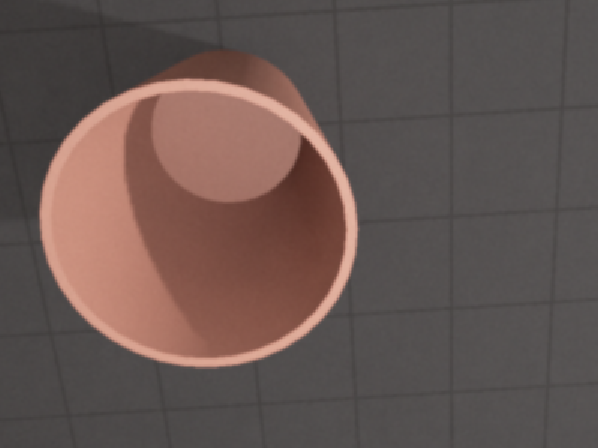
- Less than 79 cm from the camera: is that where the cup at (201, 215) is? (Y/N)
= Y
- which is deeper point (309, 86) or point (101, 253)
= point (309, 86)
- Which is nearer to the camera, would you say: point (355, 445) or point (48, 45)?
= point (48, 45)
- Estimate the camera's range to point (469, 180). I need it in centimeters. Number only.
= 34.5
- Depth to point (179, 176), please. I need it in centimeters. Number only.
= 34.1
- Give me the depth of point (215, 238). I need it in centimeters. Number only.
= 32.2
